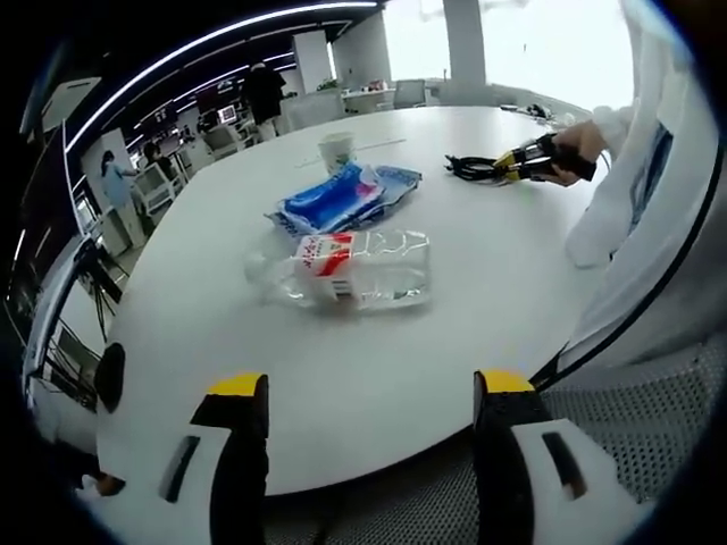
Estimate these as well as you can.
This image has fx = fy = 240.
Order the bottle and the cup by distance to the camera: which is closest? The bottle.
How far do you reckon the bottle @ (372,269) is from the cup @ (336,147)? Approx. 27.0 cm.
4 cm of clearance, enough for the bottle? Reply YES or NO. NO.
